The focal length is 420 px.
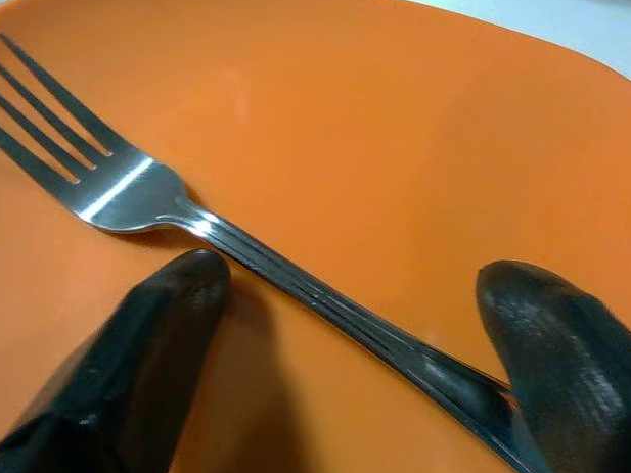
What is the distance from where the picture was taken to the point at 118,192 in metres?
0.110

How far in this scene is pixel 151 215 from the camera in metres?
0.107

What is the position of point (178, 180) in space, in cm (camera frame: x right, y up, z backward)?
(-3.7, 1.5, -11.2)

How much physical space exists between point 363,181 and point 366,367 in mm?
53

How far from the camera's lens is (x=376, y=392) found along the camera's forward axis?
0.090m

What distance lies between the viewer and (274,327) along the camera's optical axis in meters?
0.097

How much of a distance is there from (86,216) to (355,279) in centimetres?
7.1

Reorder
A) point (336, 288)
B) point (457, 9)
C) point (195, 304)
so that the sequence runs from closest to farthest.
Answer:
point (195, 304), point (336, 288), point (457, 9)

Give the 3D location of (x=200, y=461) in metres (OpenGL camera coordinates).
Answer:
(-0.022, -0.044, -0.080)

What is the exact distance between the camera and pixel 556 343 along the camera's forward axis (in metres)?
0.070

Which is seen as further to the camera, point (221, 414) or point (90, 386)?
point (221, 414)

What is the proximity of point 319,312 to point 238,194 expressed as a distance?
41mm

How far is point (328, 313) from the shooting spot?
3.80 inches

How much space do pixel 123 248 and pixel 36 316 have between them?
24mm

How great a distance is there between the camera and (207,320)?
0.086m

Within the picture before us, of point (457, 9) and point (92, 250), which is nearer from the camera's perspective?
point (92, 250)

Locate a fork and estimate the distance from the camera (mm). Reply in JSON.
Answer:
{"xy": [254, 264], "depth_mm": 102}

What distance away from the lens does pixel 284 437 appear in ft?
0.276
